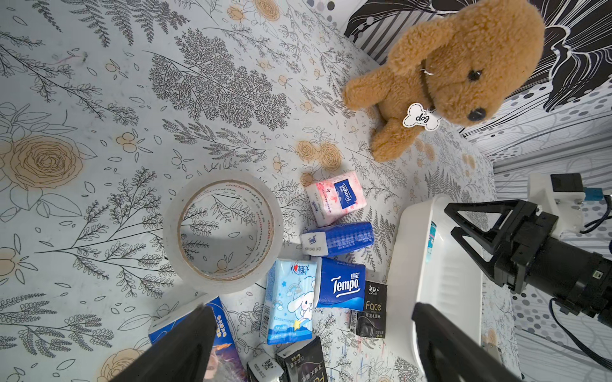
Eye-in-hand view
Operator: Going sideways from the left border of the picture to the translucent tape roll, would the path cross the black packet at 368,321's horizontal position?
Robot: No.
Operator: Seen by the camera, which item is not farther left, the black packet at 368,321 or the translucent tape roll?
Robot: The black packet.
